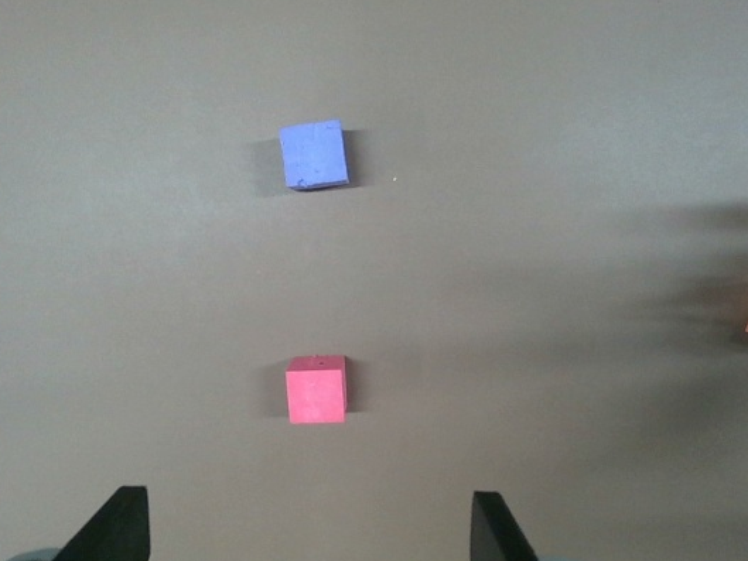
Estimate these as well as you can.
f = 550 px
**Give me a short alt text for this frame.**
A blue cube and a pink cube on a grey surface, seen from above a two-fingered gripper.

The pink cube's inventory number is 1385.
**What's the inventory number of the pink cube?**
1385

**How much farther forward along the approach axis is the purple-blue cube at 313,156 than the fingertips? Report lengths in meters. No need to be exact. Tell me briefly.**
Approximately 0.40 metres.

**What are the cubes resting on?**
a plain grey surface

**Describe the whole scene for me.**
A blue cube and a pink cube sit apart on a plain grey surface, each casting soft shadows. Two dark gripper fingers poke in at the bottom edge. There's a blurry dark shadow and a bit of something reddish-brown at the right edge.

